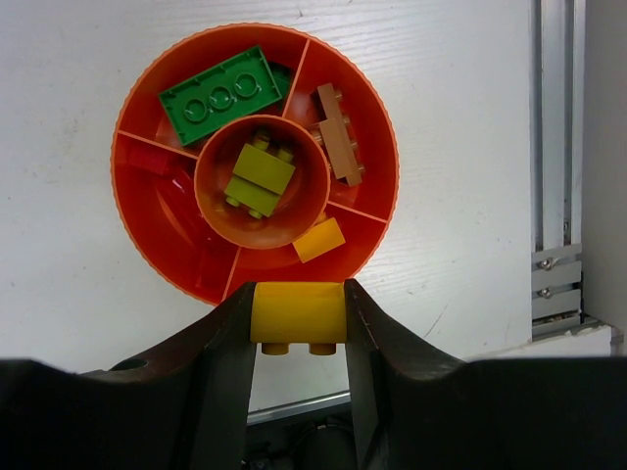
Please verify whether the lens is less than 16 cm from the point at <494, 40>. Write 1 for yes and 0 for no.
0

From the camera, how far is the point at <434, 318>?
34.6 cm

Could you work out the distance between the point at <585, 59> and the point at <521, 37>?
8.1 cm

please estimate depth for the point at <189, 373>
6.7 cm

Between the point at <189, 373> and the point at <494, 40>, what's the distance?
33.1 cm

Work out which of the point at <94, 89> and the point at <599, 54> is closer to the camera.
The point at <94, 89>

Is the point at <521, 37> less than 15 cm away from where the picture was taken? Write 1 for yes and 0 for no.
0

Taking depth into account, what's the distance between the point at <434, 318> and the point at <94, 89>?
32.2 cm

